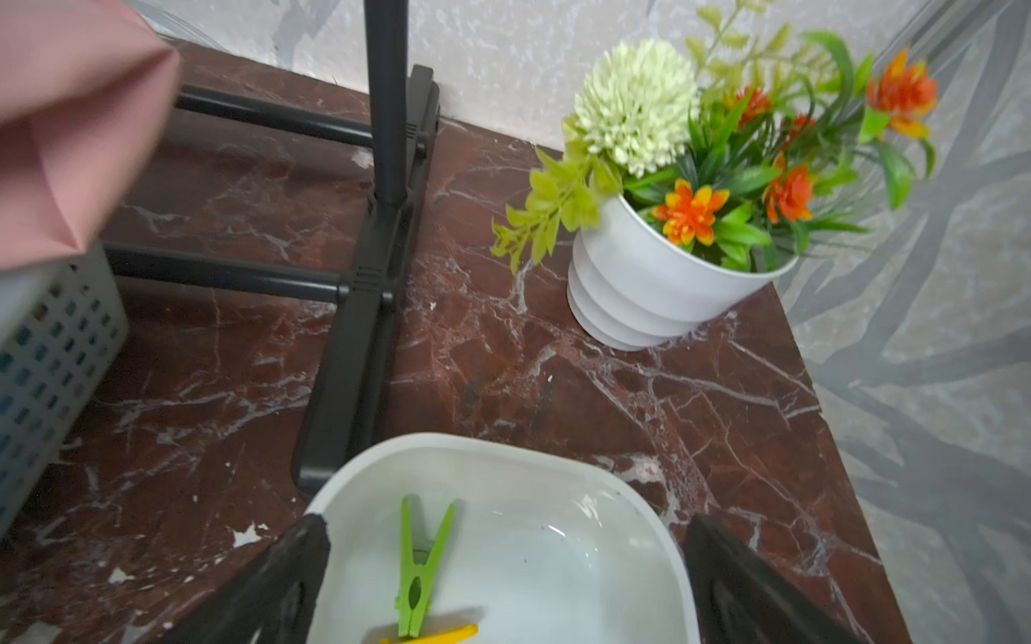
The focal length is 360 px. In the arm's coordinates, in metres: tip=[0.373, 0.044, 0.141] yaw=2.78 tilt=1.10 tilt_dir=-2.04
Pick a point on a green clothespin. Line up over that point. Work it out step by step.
Green clothespin: pixel (420, 563)
Spot straight below the gripper: (457, 566)
Offset right in the image ≈ -0.019 m
Offset up in the image ≈ 0.000 m
Image right, in the arm's axes = (cos(yaw), sin(yaw)) = (cos(2.78), sin(2.78)) = (-0.935, 0.354)
Image up, in the arm's axes = (-sin(yaw), cos(yaw)) = (-0.354, -0.935)
Move = offset right × image right + offset up × image up = -0.019 × (-0.935, 0.354) + 0.000 × (-0.354, -0.935) = (0.018, -0.007) m
Target = tip + move = (0.373, 0.044) + (0.018, -0.007) = (0.391, 0.037) m
Length of the move = √(0.018² + (-0.007)²) = 0.019 m
Already lined up (within 0.02 m)? 0.019 < 0.02, so yes
